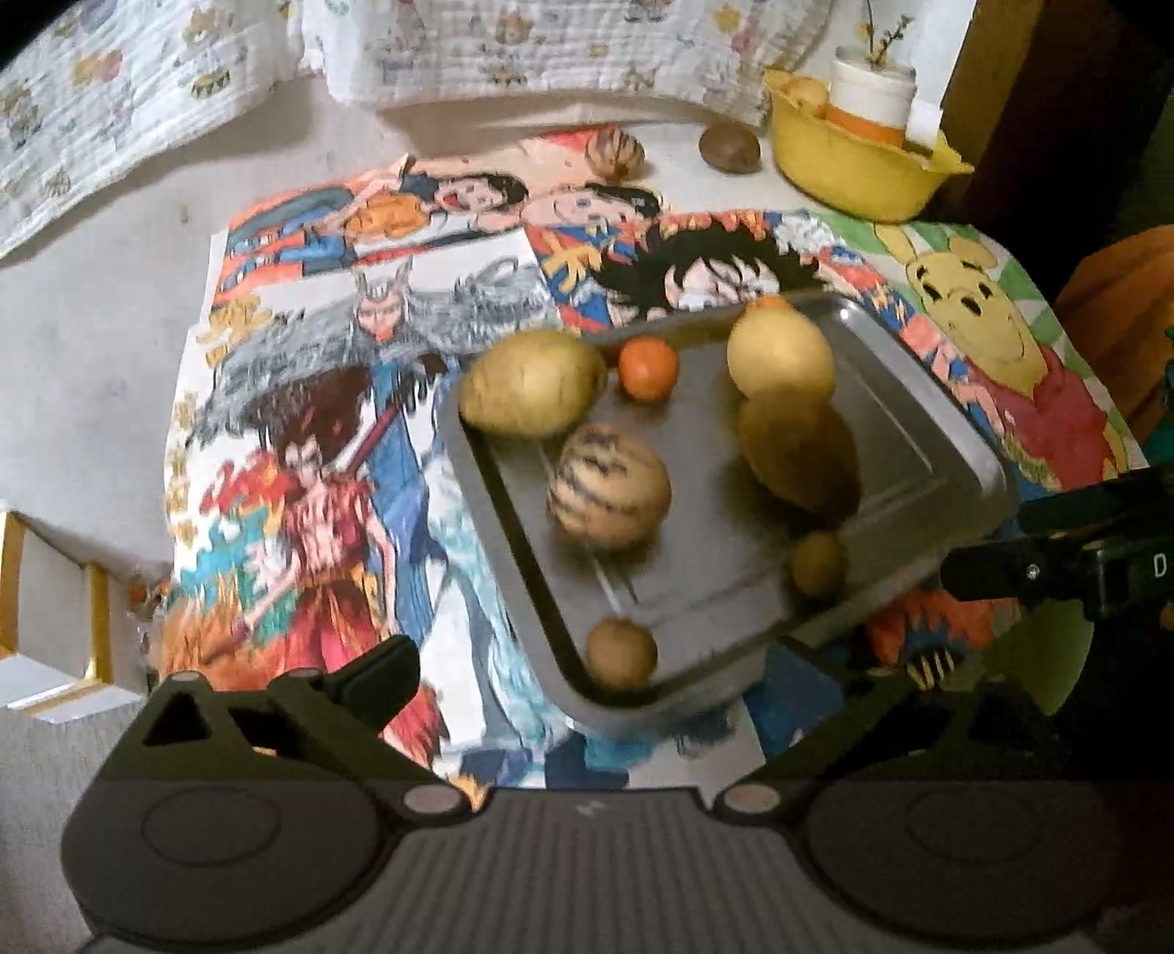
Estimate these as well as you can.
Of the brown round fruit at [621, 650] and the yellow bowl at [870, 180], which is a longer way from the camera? the yellow bowl
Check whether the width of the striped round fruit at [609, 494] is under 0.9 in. no
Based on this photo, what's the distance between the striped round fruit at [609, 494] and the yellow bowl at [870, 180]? about 15.9 in
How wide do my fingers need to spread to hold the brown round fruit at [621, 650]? about 1.1 in
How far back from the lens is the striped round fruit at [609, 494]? about 8.2 in
